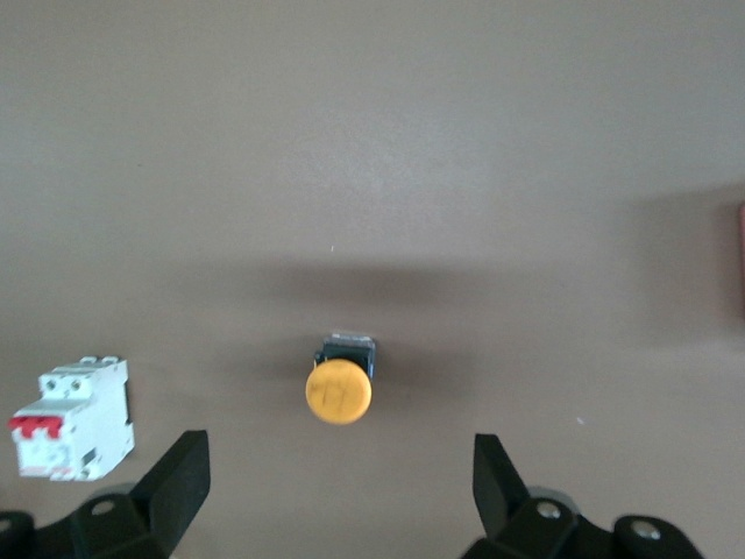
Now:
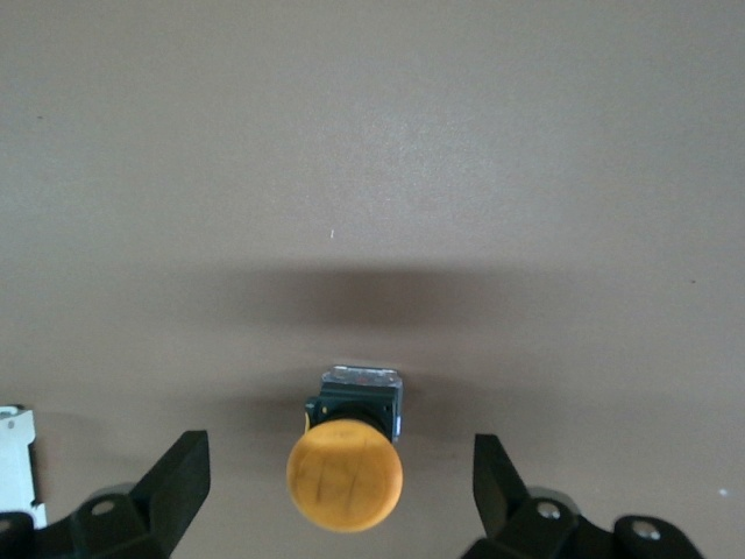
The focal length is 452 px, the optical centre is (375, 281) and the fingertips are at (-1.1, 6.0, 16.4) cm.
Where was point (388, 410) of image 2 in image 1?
[365, 360]
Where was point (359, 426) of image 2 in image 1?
[347, 363]
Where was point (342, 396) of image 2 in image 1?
[337, 351]
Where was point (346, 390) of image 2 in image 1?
[339, 348]
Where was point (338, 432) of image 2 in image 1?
[335, 366]
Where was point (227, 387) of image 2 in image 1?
[259, 347]
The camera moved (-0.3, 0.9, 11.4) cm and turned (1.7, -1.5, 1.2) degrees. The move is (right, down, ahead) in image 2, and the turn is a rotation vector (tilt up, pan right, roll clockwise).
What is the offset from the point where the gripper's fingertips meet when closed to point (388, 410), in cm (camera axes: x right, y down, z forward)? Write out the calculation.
In image 1: (365, 360)
Lens distortion: small
Without the rotation = (365, 360) rotated by (-1.7, 1.5, -1.2) degrees = (379, 374)
Disparity in y = 374 - 410 = -36 px
Pixels from centre = 374 - 281 = 93 px
Depth = (focal length * move down - pixels from centre * move ahead) / disparity = (452 * 0.9 - 93 * 11.4) / (-36) = (406.8 - 1060.2) / (-36) = -653.4 / (-36) = 18.1 cm
Right of the camera = (x - centre x) * depth / focal length = (388 - 375) * 18.1 / 452 = 0.5 cm
Down from the camera = (y - centre y) * depth / focal length = (410 - 281) * 18.1 / 452 = 5.2 cm
Offset = (right, down, depth) - fingertips = (0.5, 5.2, 18.1) - (-1.1, 6.0, 16.4) = (1.6, -0.8, 1.7) cm
Between the fingers? no
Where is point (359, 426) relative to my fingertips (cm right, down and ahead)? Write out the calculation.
In image 1: (347, 363)
Lens distortion: small
Without the rotation = (347, 363) rotated by (-1.7, 1.5, -1.2) degrees = (361, 377)
Disparity in y = 377 - 426 = -49 px
Pixels from centre = 377 - 281 = 96 px
Depth = (focal length * move down - pixels from centre * move ahead) / disparity = (452 * 0.9 - 96 * 11.4) / (-49) = (406.8 - 1094.4) / (-49) = -687.6 / (-49) = 14.0 cm
Right of the camera = (x - centre x) * depth / focal length = (359 - 375) * 14.0 / 452 = -0.5 cm
Down from the camera = (y - centre y) * depth / focal length = (426 - 281) * 14.0 / 452 = 4.5 cm
Offset = (right, down, depth) - fingertips = (-0.5, 4.5, 14.0) - (-1.1, 6.0, 16.4) = (0.6, -1.5, -2.4) cm
Between the fingers? maybe
